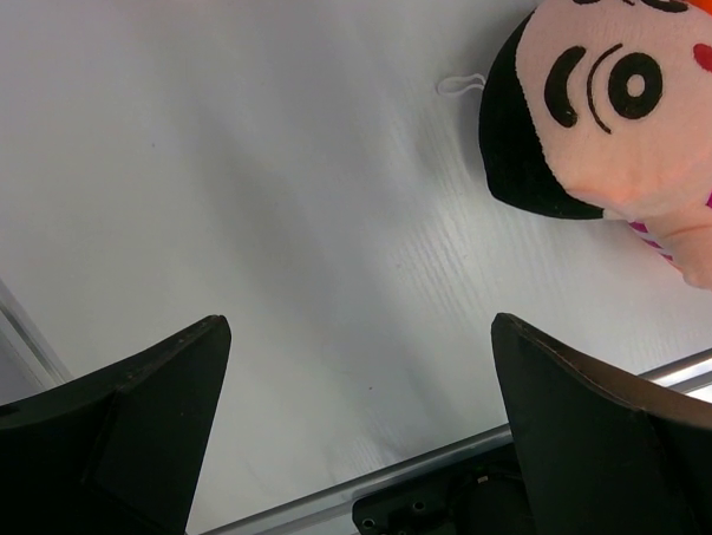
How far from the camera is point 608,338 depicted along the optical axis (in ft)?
0.960

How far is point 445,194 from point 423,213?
1.7cm

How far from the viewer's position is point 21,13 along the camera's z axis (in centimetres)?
24.1

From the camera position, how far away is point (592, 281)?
0.281m

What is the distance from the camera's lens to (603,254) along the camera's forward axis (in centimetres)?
27.6

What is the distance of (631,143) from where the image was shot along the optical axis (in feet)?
0.560

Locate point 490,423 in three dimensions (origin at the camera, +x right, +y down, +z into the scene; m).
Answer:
(0.092, 0.106, 0.313)

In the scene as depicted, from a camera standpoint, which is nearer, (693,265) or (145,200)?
(693,265)

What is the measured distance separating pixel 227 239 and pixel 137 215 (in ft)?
0.180

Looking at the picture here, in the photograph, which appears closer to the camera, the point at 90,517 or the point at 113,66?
the point at 90,517

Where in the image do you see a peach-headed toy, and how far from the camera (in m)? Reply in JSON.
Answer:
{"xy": [615, 113], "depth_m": 0.168}

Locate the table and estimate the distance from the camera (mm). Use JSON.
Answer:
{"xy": [361, 419], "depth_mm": 314}

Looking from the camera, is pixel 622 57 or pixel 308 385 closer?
pixel 622 57

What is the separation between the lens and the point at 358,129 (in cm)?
25.6

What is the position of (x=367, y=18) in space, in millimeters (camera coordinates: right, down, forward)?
(6, -130, 239)

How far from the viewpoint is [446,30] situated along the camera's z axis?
0.240 meters

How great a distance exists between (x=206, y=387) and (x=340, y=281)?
0.529 ft

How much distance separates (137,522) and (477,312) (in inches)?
9.16

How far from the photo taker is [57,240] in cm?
27.9
